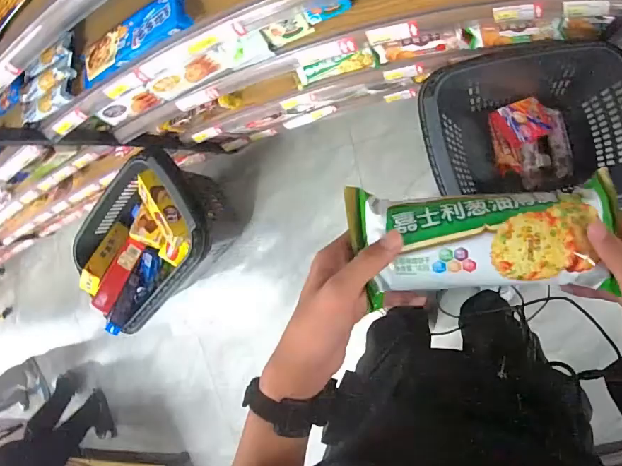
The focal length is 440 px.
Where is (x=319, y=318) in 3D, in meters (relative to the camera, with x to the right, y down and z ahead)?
(0.006, 0.062, 0.311)

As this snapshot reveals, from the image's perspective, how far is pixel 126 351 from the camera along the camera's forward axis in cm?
179.2

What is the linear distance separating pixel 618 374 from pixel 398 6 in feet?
2.332

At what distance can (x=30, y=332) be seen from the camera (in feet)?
6.872

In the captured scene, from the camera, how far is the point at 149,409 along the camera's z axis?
178.4cm

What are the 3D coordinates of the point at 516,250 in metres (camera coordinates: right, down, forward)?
(0.146, 0.009, 0.287)

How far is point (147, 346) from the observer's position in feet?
5.552

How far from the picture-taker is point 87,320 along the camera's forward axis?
6.407 ft

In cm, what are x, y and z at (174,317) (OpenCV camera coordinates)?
(-52.1, 29.8, 156.7)

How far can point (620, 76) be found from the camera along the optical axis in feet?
2.552

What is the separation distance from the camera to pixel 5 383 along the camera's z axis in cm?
197.9

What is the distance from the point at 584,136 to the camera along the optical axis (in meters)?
1.083

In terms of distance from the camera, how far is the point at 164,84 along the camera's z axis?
82.9 centimetres

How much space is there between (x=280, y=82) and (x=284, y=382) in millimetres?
888
